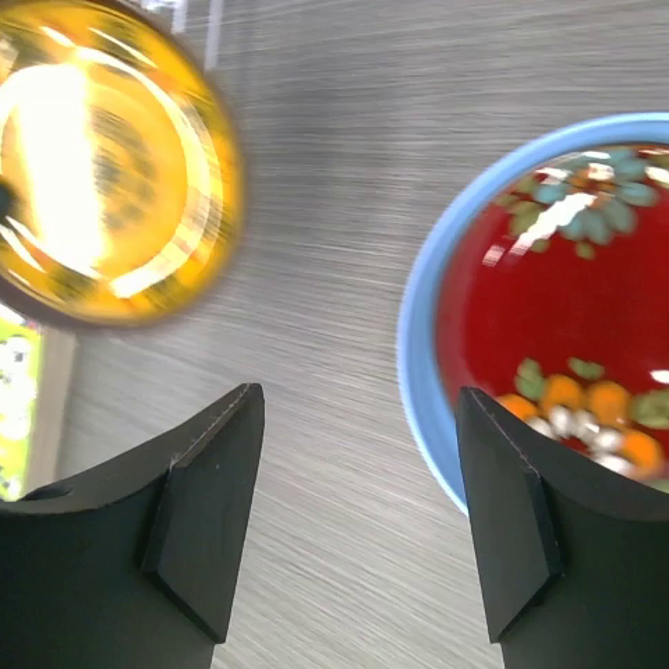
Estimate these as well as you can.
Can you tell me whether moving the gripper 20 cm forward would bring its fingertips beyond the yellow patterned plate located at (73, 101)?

yes

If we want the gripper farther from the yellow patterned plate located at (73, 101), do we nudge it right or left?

right

